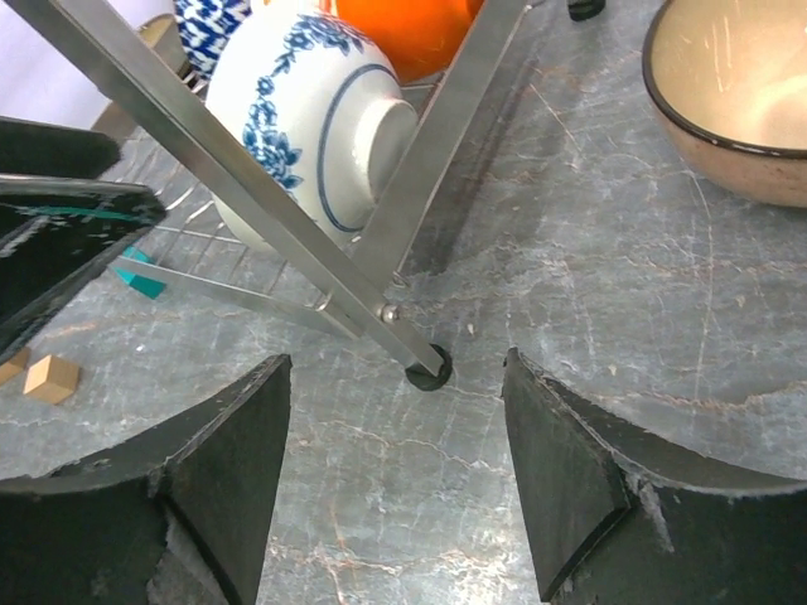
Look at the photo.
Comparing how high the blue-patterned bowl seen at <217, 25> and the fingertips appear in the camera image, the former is higher.
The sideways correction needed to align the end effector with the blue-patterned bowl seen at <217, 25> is 117 millimetres to the left.
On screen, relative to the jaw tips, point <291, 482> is lower.
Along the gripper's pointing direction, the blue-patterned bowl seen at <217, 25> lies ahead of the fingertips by 277 millimetres.
